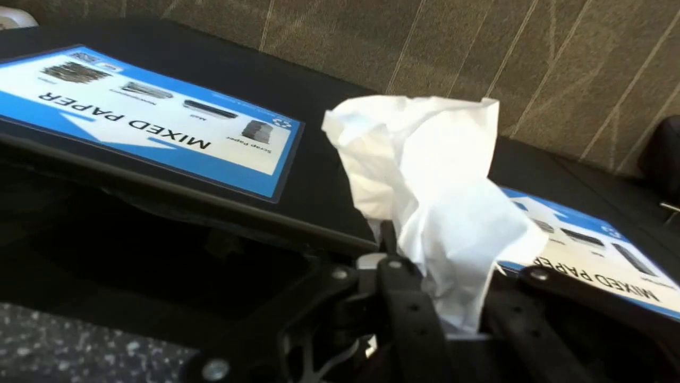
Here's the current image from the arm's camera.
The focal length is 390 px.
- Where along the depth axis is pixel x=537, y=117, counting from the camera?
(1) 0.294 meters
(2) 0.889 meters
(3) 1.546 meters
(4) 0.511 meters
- 2
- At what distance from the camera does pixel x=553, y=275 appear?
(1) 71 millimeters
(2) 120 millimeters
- 2
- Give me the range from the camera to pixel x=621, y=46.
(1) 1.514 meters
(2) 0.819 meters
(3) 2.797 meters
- 2
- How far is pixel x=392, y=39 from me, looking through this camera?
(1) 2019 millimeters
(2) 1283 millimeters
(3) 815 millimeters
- 3
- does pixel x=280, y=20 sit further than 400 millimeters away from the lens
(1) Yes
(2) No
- 1
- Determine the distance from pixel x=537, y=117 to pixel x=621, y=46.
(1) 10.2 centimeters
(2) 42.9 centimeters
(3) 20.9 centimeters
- 3
